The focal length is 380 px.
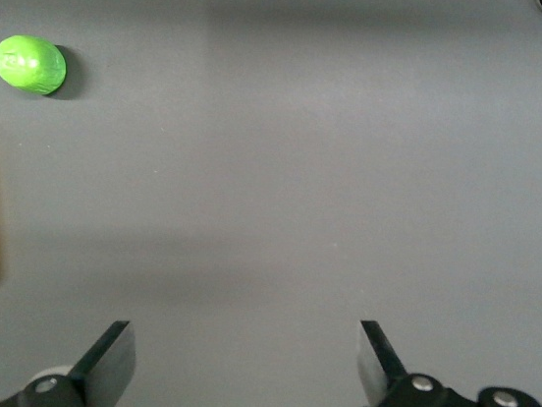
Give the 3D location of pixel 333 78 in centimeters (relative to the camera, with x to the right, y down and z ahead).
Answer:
(8.8, -17.8, 54.0)

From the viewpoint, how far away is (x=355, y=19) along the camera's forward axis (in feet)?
1.727

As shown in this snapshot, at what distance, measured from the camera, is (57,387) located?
0.345 feet

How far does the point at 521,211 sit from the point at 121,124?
61.0cm

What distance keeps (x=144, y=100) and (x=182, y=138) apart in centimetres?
7.5

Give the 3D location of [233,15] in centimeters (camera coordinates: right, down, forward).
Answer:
(-5.3, -26.3, 52.5)

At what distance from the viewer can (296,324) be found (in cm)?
60.4

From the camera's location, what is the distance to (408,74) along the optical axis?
0.539 metres

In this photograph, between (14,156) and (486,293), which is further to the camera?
(486,293)

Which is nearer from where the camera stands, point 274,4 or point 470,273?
point 274,4

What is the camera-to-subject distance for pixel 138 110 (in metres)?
0.546

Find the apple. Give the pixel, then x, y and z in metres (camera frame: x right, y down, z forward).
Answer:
(30,65), at (-0.306, -0.176, 0.471)

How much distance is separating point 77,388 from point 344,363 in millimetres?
570

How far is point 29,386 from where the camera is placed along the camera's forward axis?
106 millimetres

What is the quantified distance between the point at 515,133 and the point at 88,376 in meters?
0.621

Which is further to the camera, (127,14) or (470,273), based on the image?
(470,273)

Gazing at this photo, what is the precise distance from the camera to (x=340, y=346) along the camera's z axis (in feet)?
2.003

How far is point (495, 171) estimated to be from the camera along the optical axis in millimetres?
563
